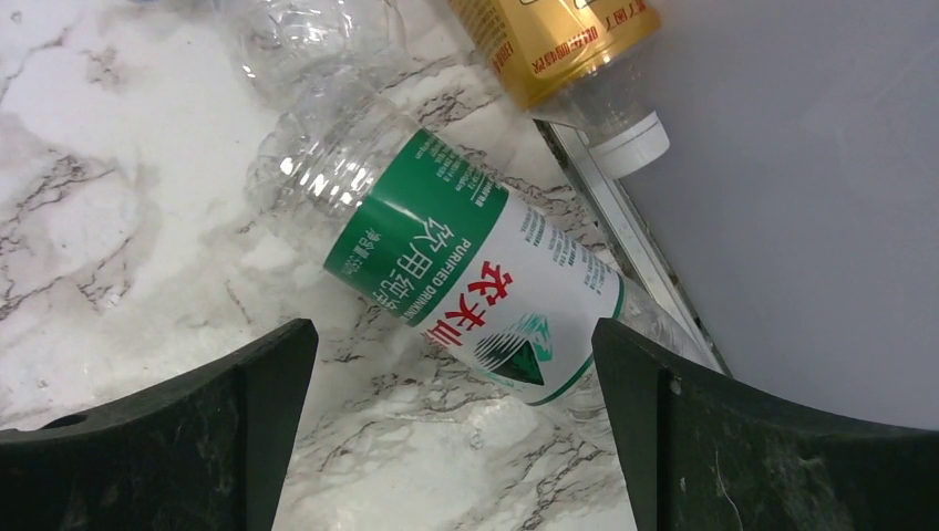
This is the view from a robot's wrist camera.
Looking at the image, how far left or right of the fingertips is the yellow-orange bottle at (x=565, y=38)? [inches] Leave out the unit. Positive means right.
=> 1.6
Would a 9 inches advance of the TCP along its approach vector fall short of the yellow-orange bottle at (x=565, y=38)? Reply YES or NO.
=> NO
